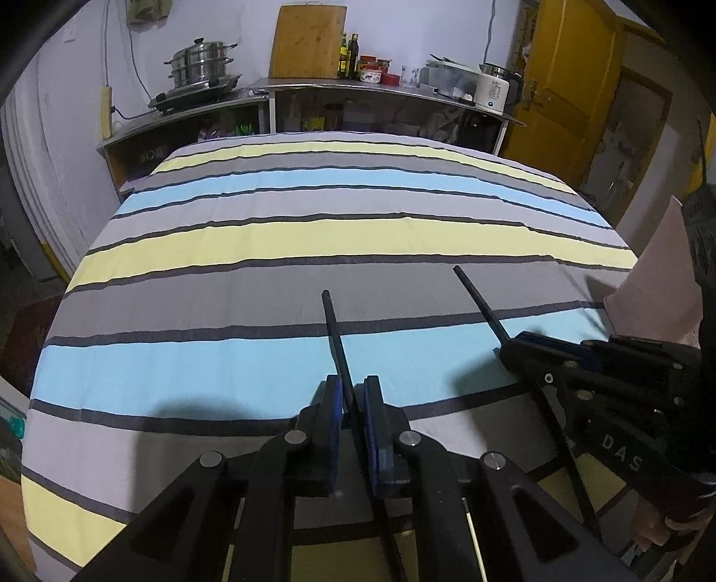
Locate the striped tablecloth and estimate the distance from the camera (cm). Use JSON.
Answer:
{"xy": [313, 233], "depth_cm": 19.0}

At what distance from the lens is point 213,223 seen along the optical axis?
0.624ft

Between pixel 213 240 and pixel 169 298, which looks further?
pixel 213 240

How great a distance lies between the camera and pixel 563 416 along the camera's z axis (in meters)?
0.12

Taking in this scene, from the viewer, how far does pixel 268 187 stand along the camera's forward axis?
22.9 cm

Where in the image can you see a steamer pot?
(201, 62)

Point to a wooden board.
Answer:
(309, 40)

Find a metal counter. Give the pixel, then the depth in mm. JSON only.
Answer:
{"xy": [358, 87], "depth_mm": 724}

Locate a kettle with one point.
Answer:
(492,87)

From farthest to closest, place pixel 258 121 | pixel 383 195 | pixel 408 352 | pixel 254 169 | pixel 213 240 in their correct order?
pixel 258 121
pixel 254 169
pixel 383 195
pixel 213 240
pixel 408 352

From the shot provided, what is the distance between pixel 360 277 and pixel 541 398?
13.3 centimetres

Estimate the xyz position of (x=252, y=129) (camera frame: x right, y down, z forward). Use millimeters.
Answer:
(-382, -685, 806)

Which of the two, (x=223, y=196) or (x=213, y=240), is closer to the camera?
(x=213, y=240)

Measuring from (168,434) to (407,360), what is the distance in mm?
126

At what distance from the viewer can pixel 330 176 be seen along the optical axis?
0.822 feet

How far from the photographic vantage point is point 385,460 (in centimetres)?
7.2

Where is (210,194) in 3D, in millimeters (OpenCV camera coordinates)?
(-136, -111, 217)

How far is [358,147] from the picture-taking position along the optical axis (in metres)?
0.31

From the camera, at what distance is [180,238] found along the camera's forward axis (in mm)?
177

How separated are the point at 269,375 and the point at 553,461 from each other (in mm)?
159

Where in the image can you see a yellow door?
[568,80]

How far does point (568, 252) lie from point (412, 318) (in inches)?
8.74

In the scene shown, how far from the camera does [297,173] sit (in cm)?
25.1
